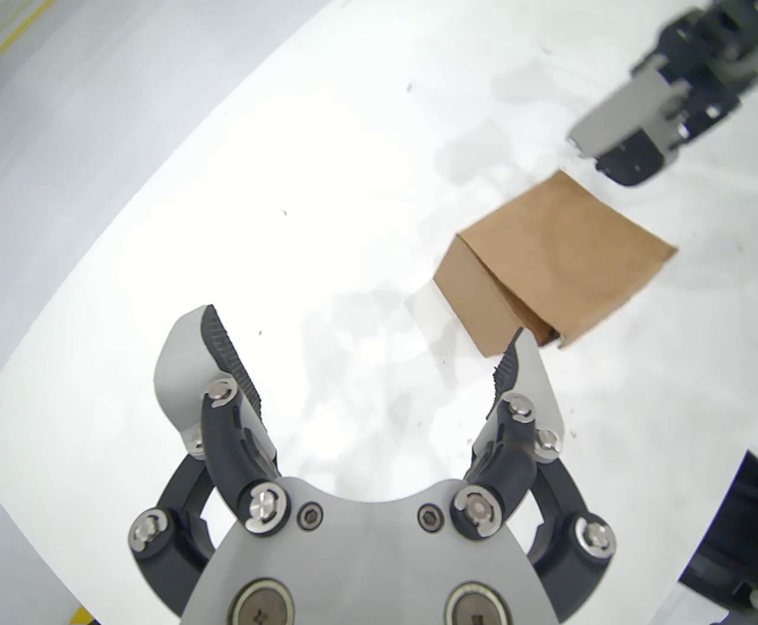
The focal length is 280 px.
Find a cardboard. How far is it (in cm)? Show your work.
Location: (553, 261)
Edge pixels: (513, 200), (594, 325)
Apparent size = sqrt((594 - 513)^2 + (325 - 200)^2) = 149 px
Physical size ≈ 8.4 cm
Depth = focal length * physical size / apparent size = 280 * 8.4 / 149 = 15.8 cm
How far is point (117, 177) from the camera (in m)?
1.074
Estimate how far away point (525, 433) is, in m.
0.077
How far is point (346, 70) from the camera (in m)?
0.280
